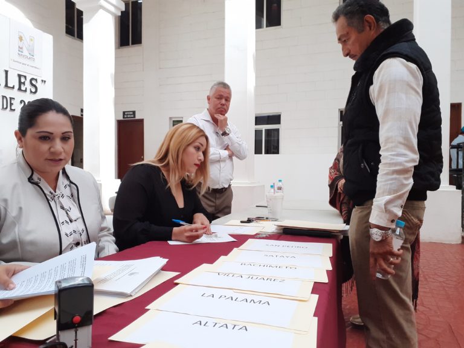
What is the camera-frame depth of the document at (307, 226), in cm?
174.5
